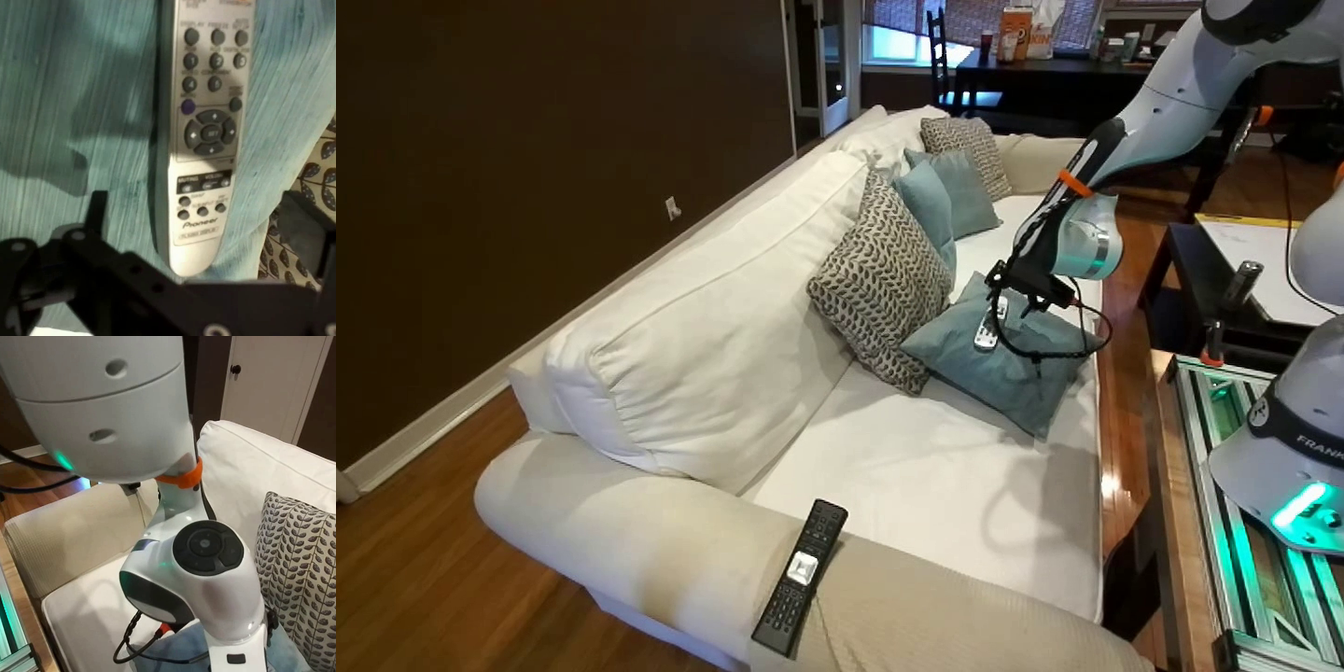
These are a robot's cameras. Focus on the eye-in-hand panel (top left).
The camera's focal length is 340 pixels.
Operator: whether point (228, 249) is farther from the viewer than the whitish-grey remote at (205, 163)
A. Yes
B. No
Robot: A.
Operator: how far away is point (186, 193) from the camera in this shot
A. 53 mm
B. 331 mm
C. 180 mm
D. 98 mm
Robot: C.
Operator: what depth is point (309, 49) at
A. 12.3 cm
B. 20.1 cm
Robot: B.
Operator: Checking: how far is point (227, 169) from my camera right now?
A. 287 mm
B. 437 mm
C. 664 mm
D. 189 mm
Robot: D.
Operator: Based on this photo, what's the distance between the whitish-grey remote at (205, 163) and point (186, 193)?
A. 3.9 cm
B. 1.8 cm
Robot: B.
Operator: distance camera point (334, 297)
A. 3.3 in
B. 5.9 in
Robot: A.
